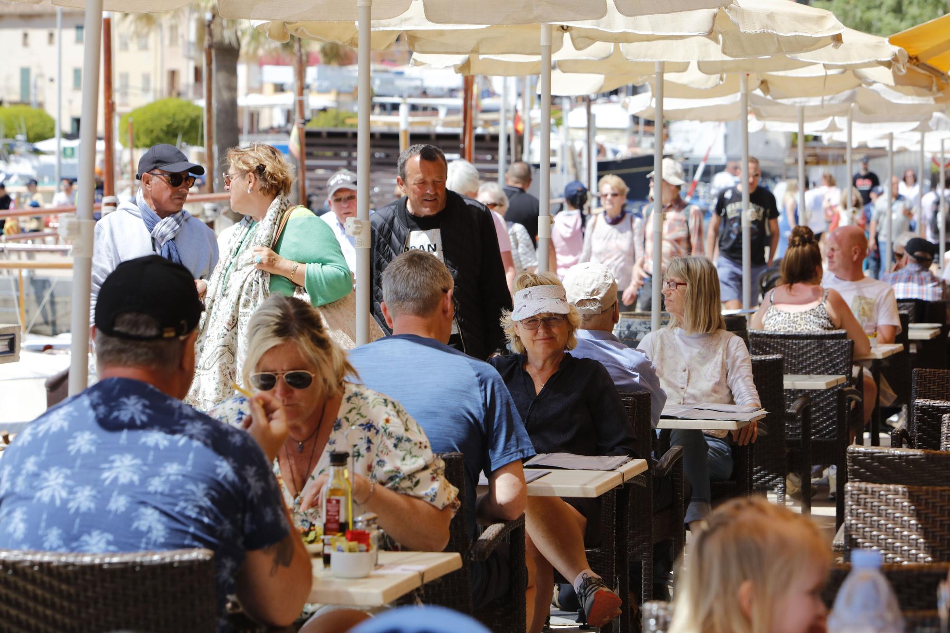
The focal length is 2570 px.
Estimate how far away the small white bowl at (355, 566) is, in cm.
552.7
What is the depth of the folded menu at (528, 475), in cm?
804.7
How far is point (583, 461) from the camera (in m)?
8.500
